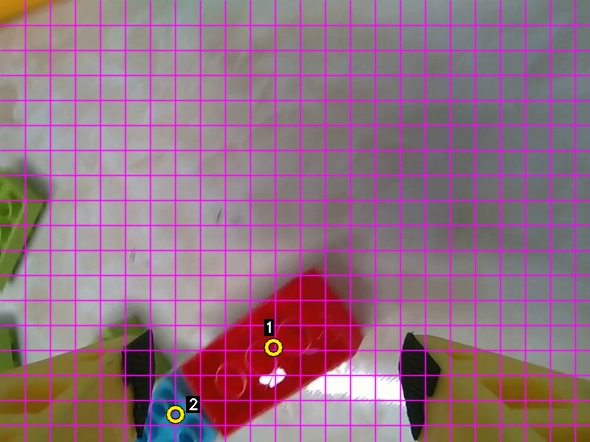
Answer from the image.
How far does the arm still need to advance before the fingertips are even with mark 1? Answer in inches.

Around 1.4 inches forward.

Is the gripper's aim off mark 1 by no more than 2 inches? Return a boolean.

True

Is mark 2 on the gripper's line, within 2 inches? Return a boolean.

False

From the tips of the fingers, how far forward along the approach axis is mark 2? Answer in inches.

About 1.5 inches along the axis.

